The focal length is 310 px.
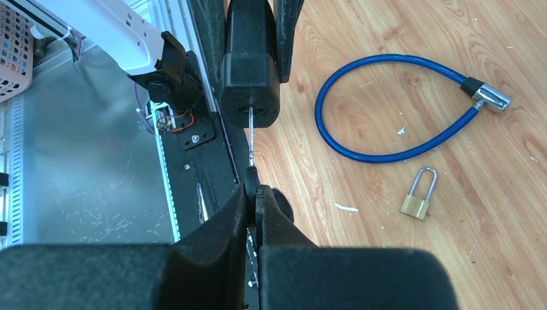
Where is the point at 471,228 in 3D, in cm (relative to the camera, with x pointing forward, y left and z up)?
(39.4, -25.1, -9.3)

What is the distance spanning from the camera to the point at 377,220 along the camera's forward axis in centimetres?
42.9

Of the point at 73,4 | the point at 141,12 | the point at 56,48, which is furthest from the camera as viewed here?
the point at 56,48

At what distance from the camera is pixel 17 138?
695 mm

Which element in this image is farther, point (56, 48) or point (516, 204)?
point (56, 48)

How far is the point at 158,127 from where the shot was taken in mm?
580

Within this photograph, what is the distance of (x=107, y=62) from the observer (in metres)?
0.677

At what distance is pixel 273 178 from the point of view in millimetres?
490

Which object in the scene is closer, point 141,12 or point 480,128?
point 480,128

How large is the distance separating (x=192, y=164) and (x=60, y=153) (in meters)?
0.329

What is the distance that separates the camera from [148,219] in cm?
53.1

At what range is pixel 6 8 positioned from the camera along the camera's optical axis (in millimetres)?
692

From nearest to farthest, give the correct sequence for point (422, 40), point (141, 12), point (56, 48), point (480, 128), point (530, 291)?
point (530, 291)
point (480, 128)
point (422, 40)
point (141, 12)
point (56, 48)

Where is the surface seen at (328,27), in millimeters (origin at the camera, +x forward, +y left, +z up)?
(537, -96, 221)

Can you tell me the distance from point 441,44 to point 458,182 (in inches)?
8.36

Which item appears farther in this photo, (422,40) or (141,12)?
(141,12)

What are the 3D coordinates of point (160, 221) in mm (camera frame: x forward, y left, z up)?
(523, 192, -113)

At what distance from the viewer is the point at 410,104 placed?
0.460 metres

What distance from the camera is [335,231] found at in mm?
441

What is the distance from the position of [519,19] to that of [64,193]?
0.834 metres

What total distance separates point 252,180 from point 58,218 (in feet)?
2.017

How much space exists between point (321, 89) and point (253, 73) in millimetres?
384

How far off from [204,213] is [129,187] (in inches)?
6.58
